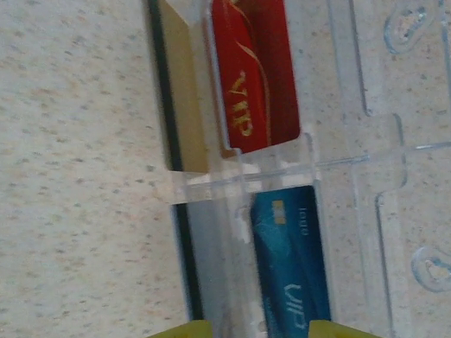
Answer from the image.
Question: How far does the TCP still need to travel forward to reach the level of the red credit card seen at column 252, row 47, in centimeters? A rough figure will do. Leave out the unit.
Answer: 9

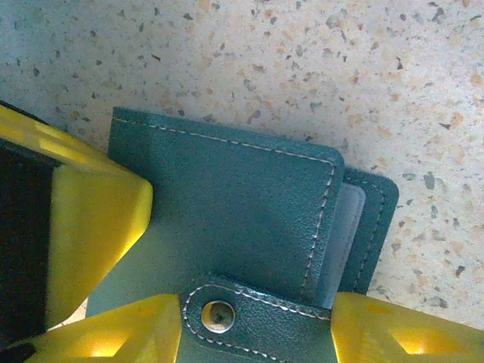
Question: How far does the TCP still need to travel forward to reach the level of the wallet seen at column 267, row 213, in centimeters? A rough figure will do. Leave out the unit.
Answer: 1

